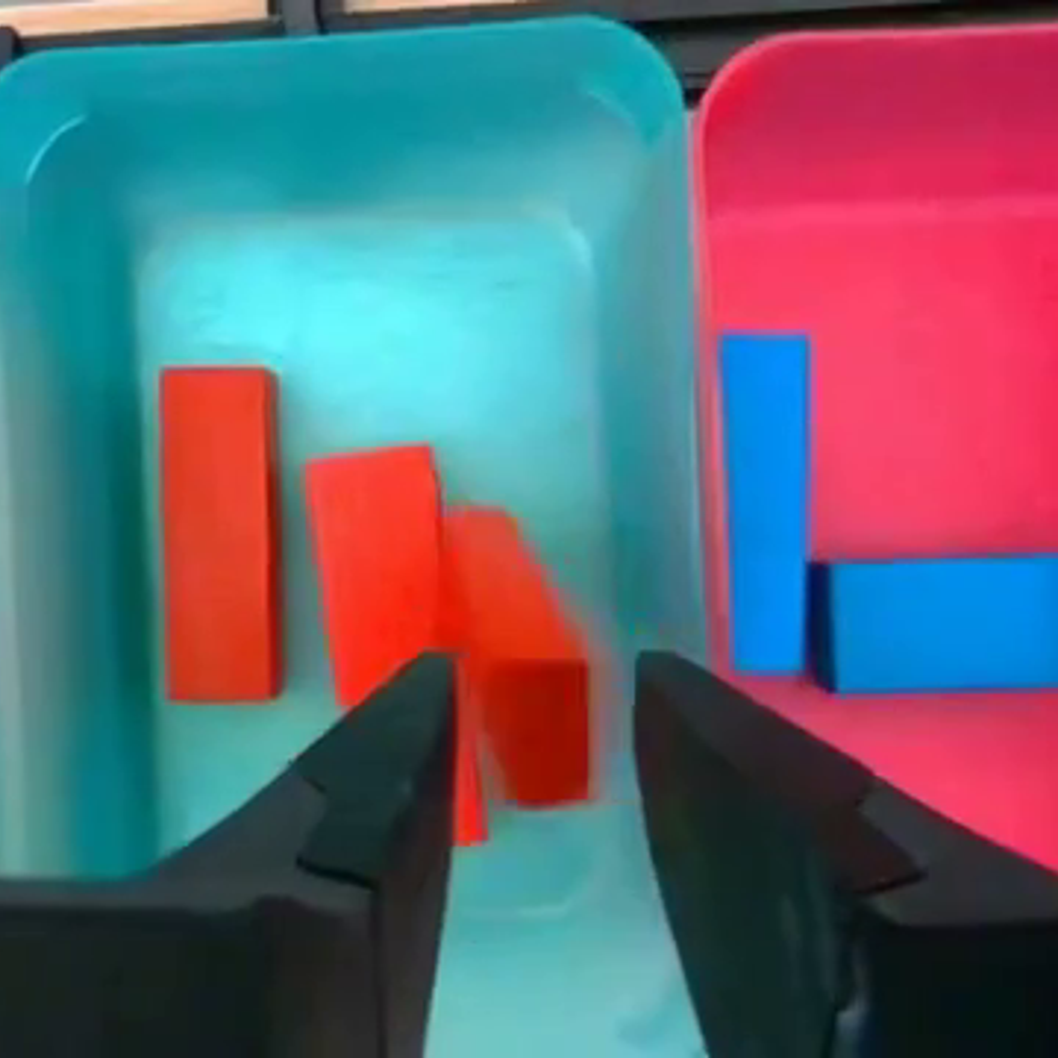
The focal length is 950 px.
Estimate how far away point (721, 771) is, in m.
0.077
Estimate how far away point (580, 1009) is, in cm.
22.7
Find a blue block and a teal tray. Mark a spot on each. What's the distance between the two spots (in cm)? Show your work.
Blue block: at (936, 621), depth ≈ 20.9 cm
Teal tray: at (368, 210), depth ≈ 22.6 cm
Gap across the image ≈ 15.9 cm
Depth gap = 22.6 − 20.9 = 1.7 cm
Distance = √(gap across the image² + depth gap²) = √(15.9² + 1.7²) = 16.0 cm
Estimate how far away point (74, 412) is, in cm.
20.0
